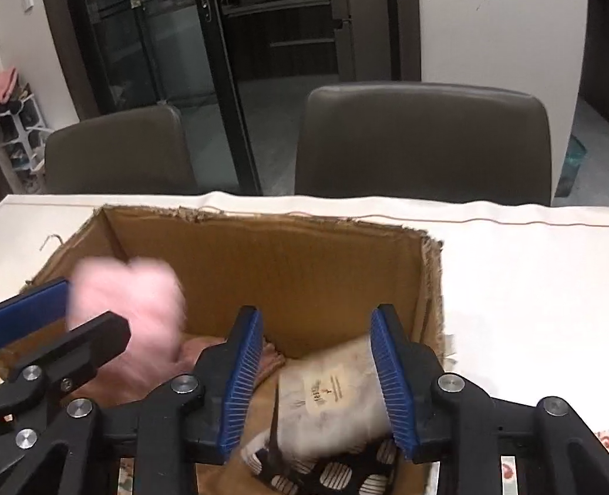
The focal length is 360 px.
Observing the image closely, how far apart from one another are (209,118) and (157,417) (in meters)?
1.588

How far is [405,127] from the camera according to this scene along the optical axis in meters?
0.465

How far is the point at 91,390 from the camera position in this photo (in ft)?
0.515

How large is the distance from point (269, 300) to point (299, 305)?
0.022 meters

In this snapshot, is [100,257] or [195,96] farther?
[195,96]

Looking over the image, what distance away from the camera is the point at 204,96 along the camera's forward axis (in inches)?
55.63

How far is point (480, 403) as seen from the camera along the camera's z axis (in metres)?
0.070

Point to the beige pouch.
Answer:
(330, 396)

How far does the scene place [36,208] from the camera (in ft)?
1.906

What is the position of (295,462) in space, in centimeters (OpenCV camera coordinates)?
(-0.6, 12.8, 18.8)

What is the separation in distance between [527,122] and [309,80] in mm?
2973

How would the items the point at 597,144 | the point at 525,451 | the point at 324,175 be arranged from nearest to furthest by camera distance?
the point at 525,451, the point at 324,175, the point at 597,144

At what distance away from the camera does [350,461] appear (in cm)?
18.7

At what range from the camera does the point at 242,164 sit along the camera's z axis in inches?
62.24

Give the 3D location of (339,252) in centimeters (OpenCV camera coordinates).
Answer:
(1.9, 0.3, 19.9)

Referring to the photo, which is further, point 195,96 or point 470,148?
point 195,96

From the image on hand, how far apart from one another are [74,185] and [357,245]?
64.2 cm

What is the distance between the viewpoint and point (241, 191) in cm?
169.7
